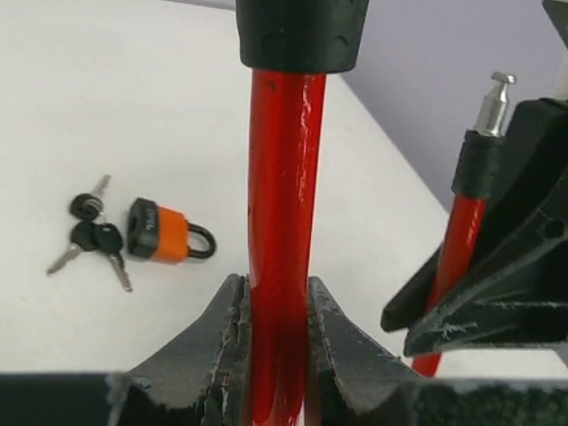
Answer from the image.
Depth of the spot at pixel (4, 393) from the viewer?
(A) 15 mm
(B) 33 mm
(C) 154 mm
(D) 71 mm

B

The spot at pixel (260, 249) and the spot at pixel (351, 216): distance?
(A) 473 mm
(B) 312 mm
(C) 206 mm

A

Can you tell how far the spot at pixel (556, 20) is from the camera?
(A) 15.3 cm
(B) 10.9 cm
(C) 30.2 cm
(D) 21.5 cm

D

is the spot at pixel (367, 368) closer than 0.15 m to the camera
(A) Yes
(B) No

A

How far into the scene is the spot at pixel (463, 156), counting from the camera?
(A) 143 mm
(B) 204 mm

B

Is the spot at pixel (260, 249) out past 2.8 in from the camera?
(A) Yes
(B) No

A

